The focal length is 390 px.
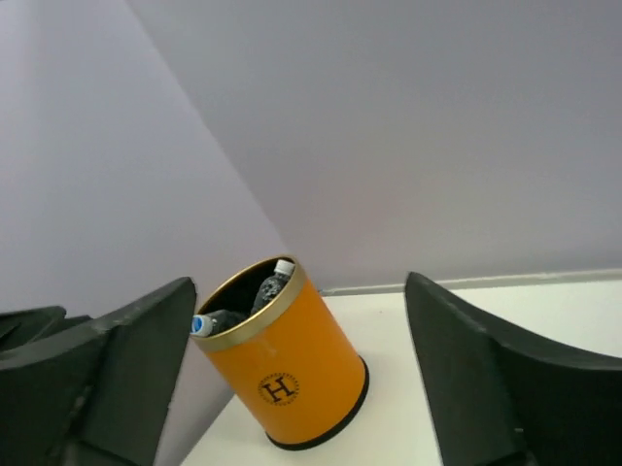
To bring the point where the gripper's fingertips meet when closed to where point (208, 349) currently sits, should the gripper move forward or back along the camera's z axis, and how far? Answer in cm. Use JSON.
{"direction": "forward", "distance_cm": 44.6}

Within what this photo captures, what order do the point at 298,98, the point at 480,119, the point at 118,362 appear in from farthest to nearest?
1. the point at 298,98
2. the point at 480,119
3. the point at 118,362

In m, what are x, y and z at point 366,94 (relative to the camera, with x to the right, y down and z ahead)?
(0.101, -0.265, 0.718)

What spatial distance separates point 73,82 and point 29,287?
0.414 meters

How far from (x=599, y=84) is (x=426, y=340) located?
23.15 inches

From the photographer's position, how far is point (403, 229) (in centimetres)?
85.0

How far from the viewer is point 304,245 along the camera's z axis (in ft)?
3.496

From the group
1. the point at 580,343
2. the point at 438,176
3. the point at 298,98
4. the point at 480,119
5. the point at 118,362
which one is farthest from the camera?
the point at 298,98

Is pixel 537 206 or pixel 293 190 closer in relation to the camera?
pixel 537 206

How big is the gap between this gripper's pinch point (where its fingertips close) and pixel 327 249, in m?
0.875

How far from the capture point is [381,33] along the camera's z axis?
642mm

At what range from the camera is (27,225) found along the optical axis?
26.76 inches

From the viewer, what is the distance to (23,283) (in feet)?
2.179

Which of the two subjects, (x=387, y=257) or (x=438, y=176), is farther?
(x=387, y=257)

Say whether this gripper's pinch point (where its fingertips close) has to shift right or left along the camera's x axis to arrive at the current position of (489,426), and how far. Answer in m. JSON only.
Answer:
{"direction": "right", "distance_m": 0.043}

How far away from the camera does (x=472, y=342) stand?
0.288 ft

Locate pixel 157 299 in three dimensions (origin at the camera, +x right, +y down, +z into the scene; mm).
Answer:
(-48, 20, 119)

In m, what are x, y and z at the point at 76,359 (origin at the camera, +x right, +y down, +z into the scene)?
(-0.049, 0.025, 0.078)

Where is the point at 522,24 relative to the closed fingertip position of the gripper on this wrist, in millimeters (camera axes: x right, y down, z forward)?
(299, -316, 384)

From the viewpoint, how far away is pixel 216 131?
990 millimetres

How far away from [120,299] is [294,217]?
0.457 metres

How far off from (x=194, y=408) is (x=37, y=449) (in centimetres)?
87.8

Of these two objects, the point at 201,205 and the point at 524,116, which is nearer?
the point at 524,116

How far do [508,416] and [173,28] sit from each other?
101.6 cm

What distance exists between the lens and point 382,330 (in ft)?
2.669

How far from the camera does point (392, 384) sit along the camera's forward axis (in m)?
0.669

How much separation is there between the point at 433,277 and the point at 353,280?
23.3 centimetres
